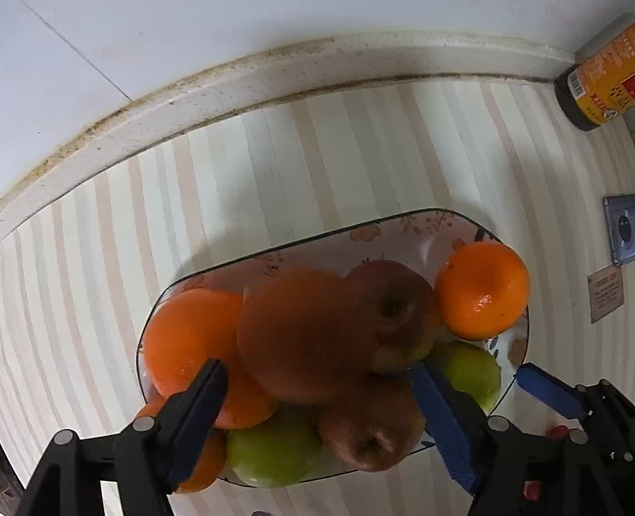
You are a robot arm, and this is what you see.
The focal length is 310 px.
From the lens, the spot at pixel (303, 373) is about 11.9 cm away.
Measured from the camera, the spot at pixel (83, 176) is 20.1 cm away.
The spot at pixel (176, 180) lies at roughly 20.9 cm from the camera.
